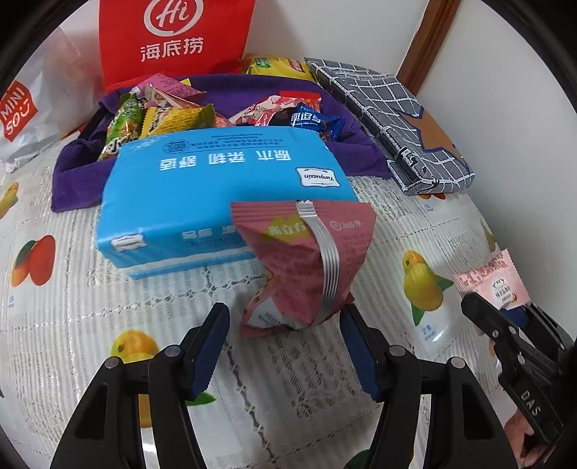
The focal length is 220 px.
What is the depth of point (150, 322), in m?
0.119
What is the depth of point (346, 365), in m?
0.131
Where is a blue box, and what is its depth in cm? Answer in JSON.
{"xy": [171, 189], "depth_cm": 10.1}
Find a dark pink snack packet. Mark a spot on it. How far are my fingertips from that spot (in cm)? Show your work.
Where the fingertips would meet: at (283, 308), depth: about 13.1 cm
Dark pink snack packet: at (299, 295), depth: about 10.1 cm
Ahead = object depth - fingertip depth = 10.1 - 13.1 = -3.0 cm
Right of the fingertips: about 0.7 cm
Down from the fingertips: about -1.4 cm
Total distance = sqrt(ahead^2 + right^2 + down^2) = sqrt((-3.0)^2 + 0.7^2 + (-1.4)^2) = 3.4 cm
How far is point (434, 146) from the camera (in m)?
0.309
